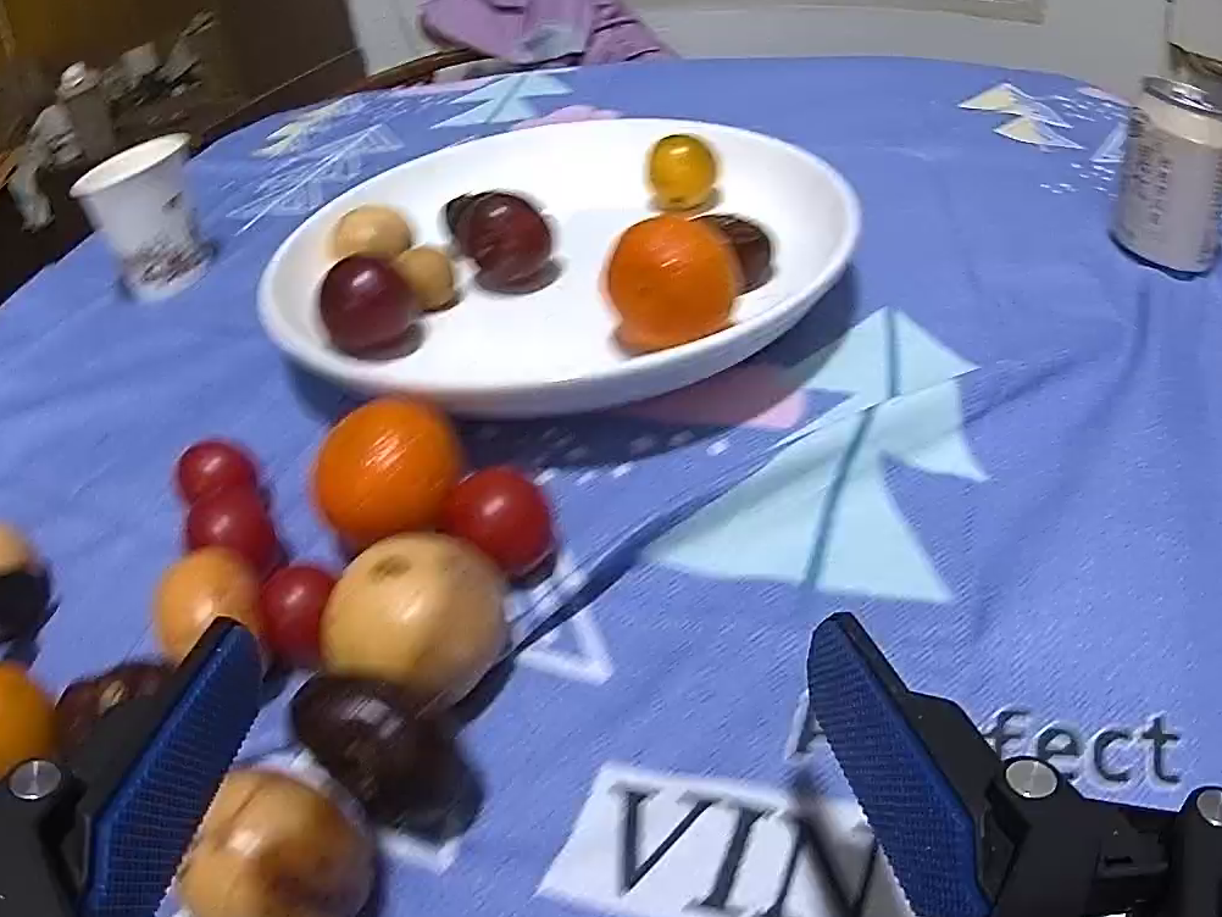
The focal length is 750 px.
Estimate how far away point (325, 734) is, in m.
0.140
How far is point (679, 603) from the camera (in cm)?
19.1
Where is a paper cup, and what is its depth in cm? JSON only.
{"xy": [129, 195], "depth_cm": 36.1}
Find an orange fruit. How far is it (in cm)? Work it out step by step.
Location: (387, 471)
Edge pixels: (312, 488), (460, 448)
Apparent size = √((460 - 312)² + (488 - 448)²) = 153 px
Physical size ≈ 4.5 cm
Depth = focal length · physical size / apparent size = 750 · 4.5 / 153 = 22.1 cm
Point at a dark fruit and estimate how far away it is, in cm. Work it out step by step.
Location: (366, 306)
Edge pixels: (344, 258), (388, 347)
Apparent size = √((388 - 344)² + (347 - 258)²) = 99 px
Physical size ≈ 3.8 cm
Depth = focal length · physical size / apparent size = 750 · 3.8 / 99 = 28.8 cm
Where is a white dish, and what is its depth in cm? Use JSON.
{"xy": [503, 355], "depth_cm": 28.4}
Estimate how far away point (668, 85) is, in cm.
54.9
